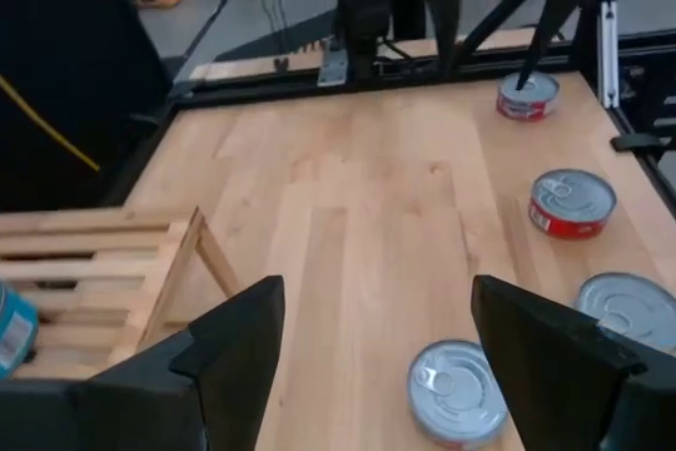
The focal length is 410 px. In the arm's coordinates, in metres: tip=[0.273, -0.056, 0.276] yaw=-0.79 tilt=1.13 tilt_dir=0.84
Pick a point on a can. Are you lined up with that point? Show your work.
Can: at (636, 308)
Going straight down, the gripper lands: below the image
Offset right in the image ~ 0.226 m
Offset up in the image ~ 0.140 m
Image right, in the arm's axes = (cos(yaw), sin(yaw)) = (cos(-0.79), sin(-0.79)) = (0.704, -0.710)
Image up, in the arm's axes = (-sin(yaw), cos(yaw)) = (0.710, 0.704)
Move = offset right * image right + offset up * image up = 0.226 * (0.704, -0.710) + 0.140 * (0.710, 0.704) = (0.259, -0.062) m
Target = tip + move = (0.273, -0.056) + (0.259, -0.062) = (0.532, -0.118) m
Distance to move = sqrt(0.259**2 + (-0.062)**2) = 0.266 m
Lined up (within 0.02 m)? 0.266 >= 0.02, so no
